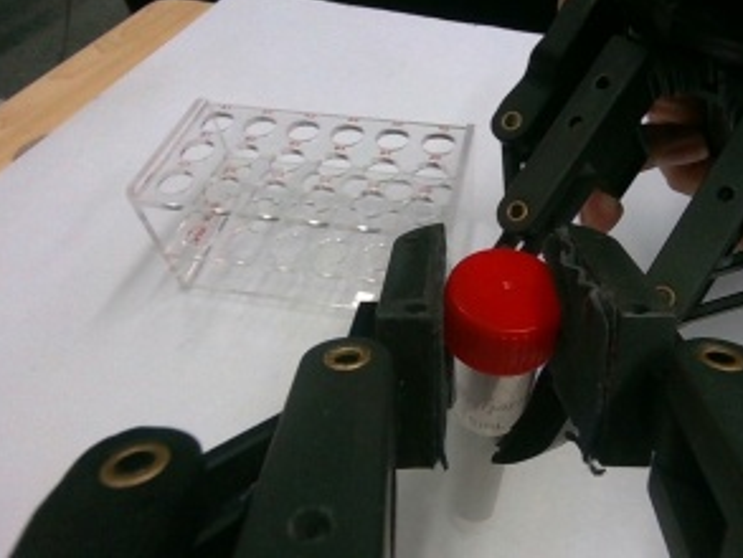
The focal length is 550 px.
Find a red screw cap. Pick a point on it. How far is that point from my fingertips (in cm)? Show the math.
Where the fingertips would meet: at (495, 291), depth ~ 11.4 cm
Red screw cap: at (500, 308), depth ~ 8.6 cm
Ahead = object depth - fingertip depth = 8.6 - 11.4 = -2.8 cm
Right of the fingertips ~ -0.2 cm
Down from the fingertips ~ 0.1 cm
Straight-line distance = sqrt(ahead**2 + right**2 + down**2) = sqrt((-2.8)**2 + (-0.2)**2 + 0.1**2) = 2.8 cm
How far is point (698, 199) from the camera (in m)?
0.108
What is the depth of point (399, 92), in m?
0.432
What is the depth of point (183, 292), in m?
0.308
